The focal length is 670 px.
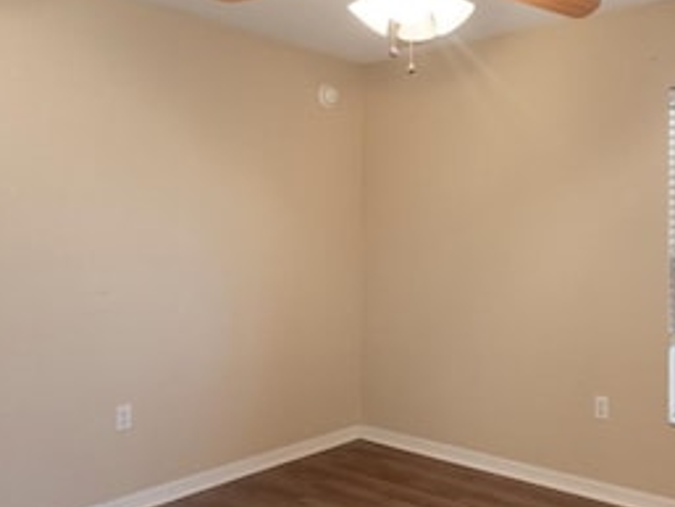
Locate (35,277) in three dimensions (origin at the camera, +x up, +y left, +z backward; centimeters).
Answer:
(-10, 130, -337)

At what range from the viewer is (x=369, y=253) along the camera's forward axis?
183 inches

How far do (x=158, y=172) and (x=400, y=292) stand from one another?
164 cm

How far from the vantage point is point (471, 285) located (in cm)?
400

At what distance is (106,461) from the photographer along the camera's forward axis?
3.58 m

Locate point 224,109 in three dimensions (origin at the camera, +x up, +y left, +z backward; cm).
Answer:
(81, 58, -396)

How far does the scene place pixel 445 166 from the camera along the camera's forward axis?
4111mm

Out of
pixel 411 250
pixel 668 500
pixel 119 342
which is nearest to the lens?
pixel 668 500

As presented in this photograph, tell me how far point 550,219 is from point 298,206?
5.24 ft

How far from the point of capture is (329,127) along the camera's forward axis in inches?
176

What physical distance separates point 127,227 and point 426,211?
1.71m

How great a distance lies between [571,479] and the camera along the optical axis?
3.48m

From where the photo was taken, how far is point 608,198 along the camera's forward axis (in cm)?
330

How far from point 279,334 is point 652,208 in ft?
7.61

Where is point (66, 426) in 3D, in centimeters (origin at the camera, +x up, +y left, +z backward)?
(-80, 120, -347)

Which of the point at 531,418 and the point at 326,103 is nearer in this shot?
the point at 531,418

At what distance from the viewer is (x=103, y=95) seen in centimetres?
354

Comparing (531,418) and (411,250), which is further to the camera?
(411,250)

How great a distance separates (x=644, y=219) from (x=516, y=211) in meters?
0.78

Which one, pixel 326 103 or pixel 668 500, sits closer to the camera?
pixel 668 500

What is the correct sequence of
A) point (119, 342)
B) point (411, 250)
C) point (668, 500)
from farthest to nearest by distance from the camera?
point (411, 250) → point (119, 342) → point (668, 500)

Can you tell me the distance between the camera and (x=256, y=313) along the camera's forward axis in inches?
163

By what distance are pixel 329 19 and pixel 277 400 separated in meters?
2.24
